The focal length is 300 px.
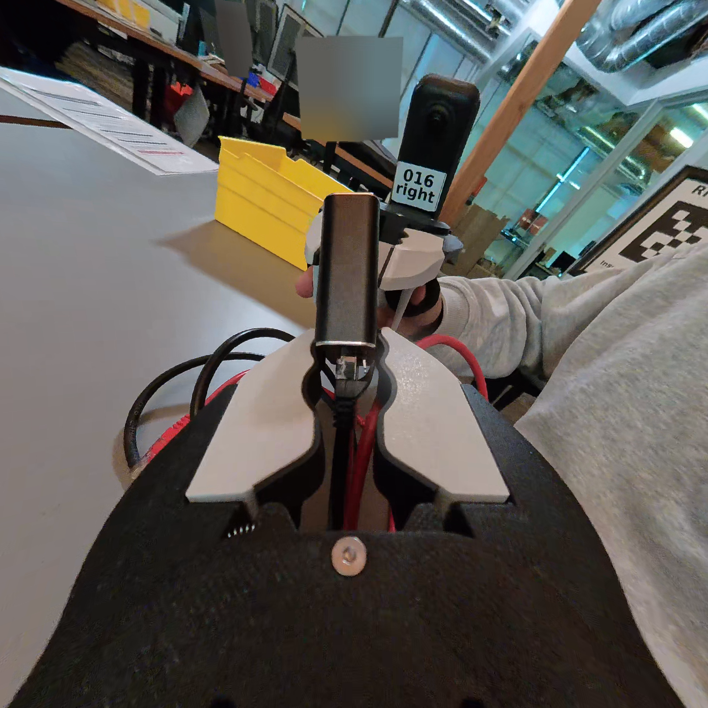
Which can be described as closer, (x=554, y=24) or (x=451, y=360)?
(x=451, y=360)

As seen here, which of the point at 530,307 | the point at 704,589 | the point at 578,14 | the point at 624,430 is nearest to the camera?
the point at 704,589

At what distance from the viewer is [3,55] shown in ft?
5.123

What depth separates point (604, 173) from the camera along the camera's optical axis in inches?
118.41

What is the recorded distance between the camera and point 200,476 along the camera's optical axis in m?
0.067

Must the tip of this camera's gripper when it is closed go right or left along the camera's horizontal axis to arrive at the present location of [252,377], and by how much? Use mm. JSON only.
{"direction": "left", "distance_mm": 32}

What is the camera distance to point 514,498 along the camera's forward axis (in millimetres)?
62

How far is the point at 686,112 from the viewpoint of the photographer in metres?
2.777

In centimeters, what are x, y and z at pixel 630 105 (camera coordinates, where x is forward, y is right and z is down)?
(305.9, 285.0, -256.2)

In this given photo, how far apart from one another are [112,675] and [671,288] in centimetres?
41.8

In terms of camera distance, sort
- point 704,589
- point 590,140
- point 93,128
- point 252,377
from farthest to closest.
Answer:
point 590,140 → point 93,128 → point 704,589 → point 252,377

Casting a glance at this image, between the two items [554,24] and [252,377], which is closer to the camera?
[252,377]

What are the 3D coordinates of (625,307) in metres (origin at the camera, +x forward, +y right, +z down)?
(0.298, 0.273, -0.046)

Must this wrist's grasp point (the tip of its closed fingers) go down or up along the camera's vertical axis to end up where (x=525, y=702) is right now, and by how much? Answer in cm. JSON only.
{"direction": "down", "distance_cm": 5.2}

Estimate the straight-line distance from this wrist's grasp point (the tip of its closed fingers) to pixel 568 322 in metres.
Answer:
0.346

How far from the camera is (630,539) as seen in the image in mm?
214

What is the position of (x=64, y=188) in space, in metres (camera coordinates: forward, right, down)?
(0.312, -0.304, -0.174)

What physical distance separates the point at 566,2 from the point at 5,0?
3.258 meters

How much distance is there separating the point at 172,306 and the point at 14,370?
0.112 metres

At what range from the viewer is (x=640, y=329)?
11.10 inches

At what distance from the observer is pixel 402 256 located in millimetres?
142

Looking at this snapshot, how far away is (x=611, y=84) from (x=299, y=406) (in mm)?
4878

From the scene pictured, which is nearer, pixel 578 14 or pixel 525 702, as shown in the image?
pixel 525 702

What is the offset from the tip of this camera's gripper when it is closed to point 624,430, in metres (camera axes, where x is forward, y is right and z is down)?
(0.104, 0.227, 0.073)

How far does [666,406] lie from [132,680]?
33.6cm

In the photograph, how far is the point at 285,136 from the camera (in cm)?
278.6

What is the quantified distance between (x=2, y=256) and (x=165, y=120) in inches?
147.09
